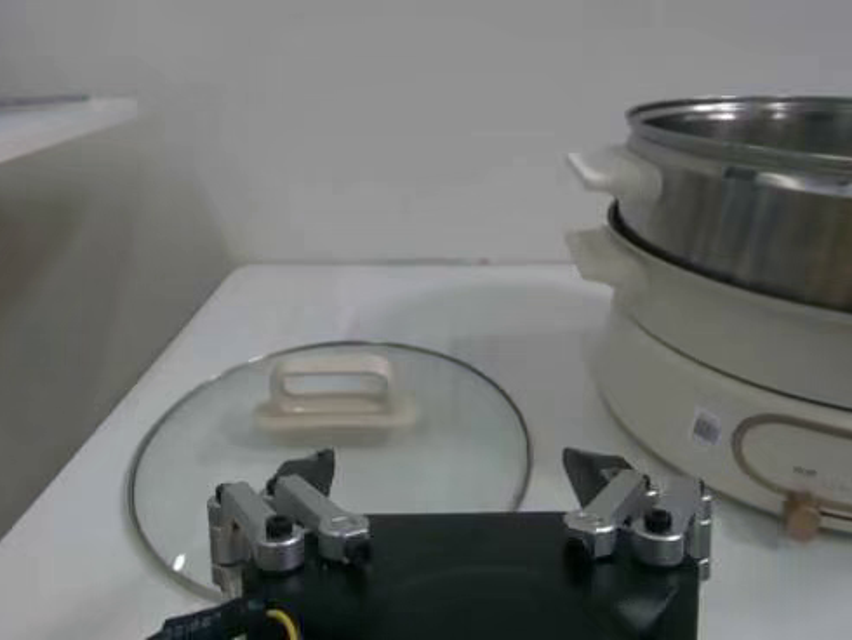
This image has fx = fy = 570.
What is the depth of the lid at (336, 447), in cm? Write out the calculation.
Physical span ≈ 28.4 cm
Edge pixels: (129, 509), (508, 397)
Span in pixels = √((508 − 129)² + (509 − 397)²) = 395 px
Depth = focal length × physical span ÷ span in pixels = 570 × 28.4 ÷ 395 = 41.0 cm
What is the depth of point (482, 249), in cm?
72.9
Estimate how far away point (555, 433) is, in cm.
43.3
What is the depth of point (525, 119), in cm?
65.2
